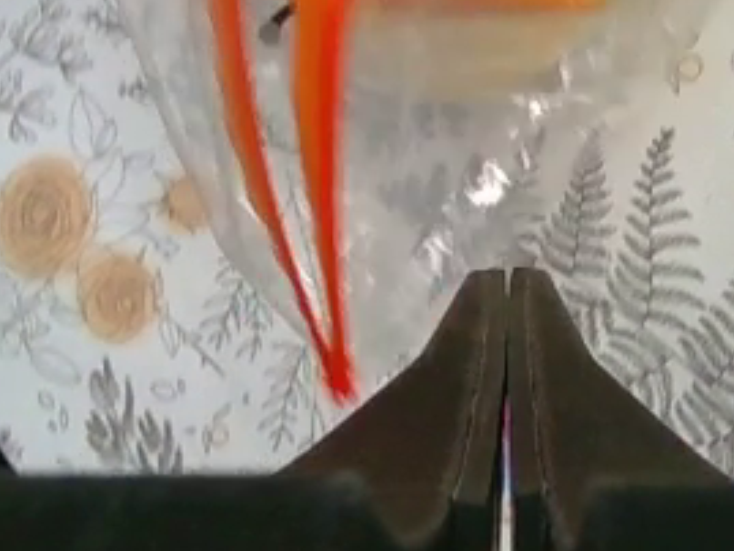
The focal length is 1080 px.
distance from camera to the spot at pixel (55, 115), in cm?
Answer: Looks like 37.5 centimetres.
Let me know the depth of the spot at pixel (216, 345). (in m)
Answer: Depth: 0.345 metres.
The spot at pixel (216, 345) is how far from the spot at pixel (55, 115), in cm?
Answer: Straight line: 10.0 centimetres.
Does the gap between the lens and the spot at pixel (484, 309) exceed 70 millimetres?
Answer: Yes
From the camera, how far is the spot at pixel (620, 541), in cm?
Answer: The camera is 3.4 centimetres from the spot at pixel (620, 541).
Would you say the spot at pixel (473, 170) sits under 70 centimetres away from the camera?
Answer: Yes
